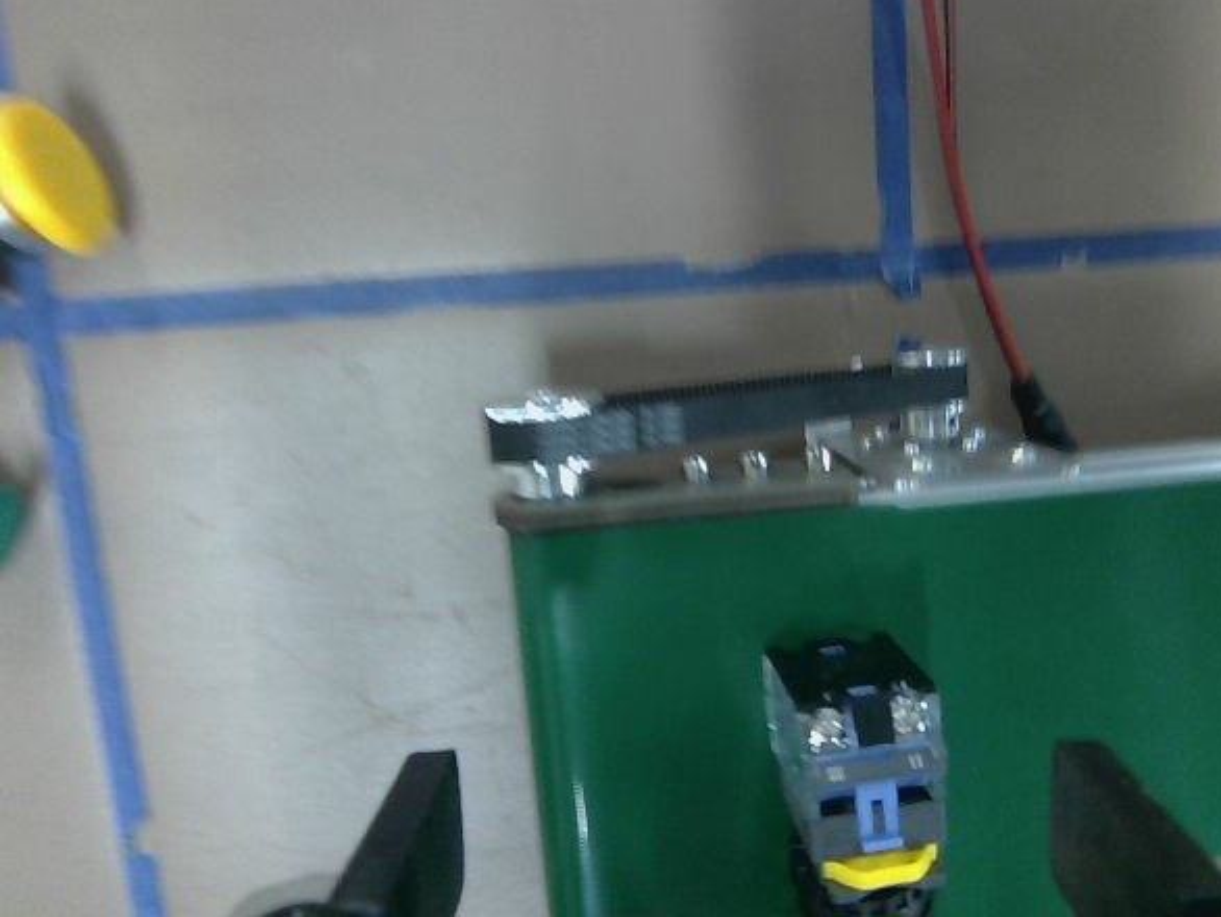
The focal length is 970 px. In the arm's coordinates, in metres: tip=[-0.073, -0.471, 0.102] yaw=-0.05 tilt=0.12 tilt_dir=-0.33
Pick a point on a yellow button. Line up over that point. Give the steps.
Yellow button: pixel (53, 182)
Going straight down, the gripper lands at: (698, 633)
Error right in the image ≈ -0.152 m
Error up in the image ≈ 0.107 m
Image right, in the arm's axes = (cos(yaw), sin(yaw)) = (cos(-0.05), sin(-0.05)) = (0.999, -0.050)
Image up, in the arm's axes = (-sin(yaw), cos(yaw)) = (0.050, 0.999)
Move = error right · image right + error up · image up = -0.152 · (0.999, -0.050) + 0.107 · (0.050, 0.999) = (-0.146, 0.114) m
New position = tip + move = (-0.073, -0.471) + (-0.146, 0.114) = (-0.219, -0.357) m
Distance to move = √((-0.146)² + 0.114²) = 0.185 m
Lined up before the move (within 0.02 m)? 0.185 ≥ 0.02, so no
